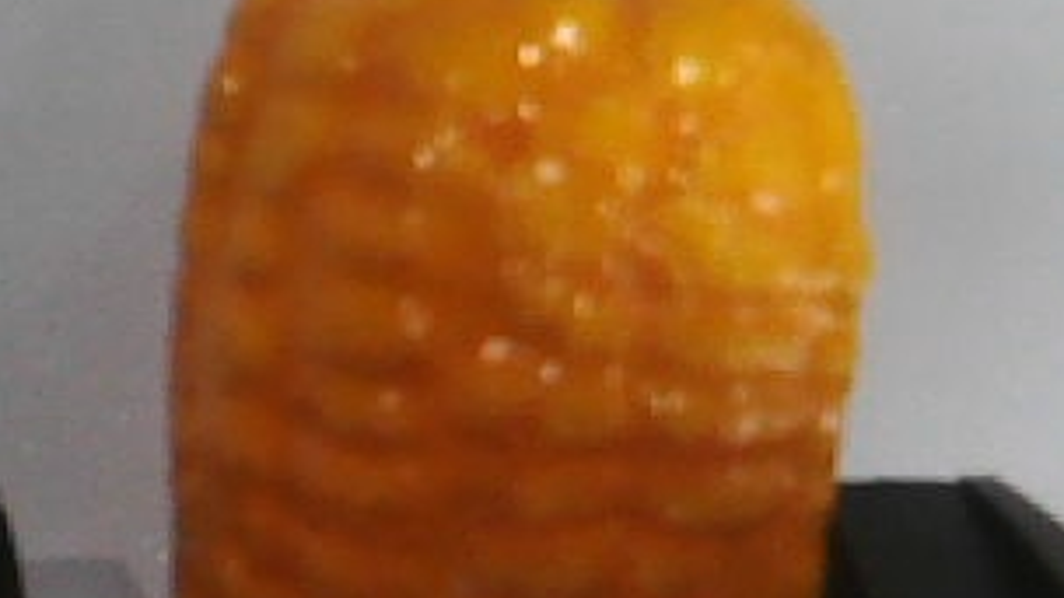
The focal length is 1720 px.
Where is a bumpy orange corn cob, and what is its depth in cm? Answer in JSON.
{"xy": [530, 246], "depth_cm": 9.2}
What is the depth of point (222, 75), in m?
0.104
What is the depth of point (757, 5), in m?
0.098
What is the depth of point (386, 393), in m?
0.093
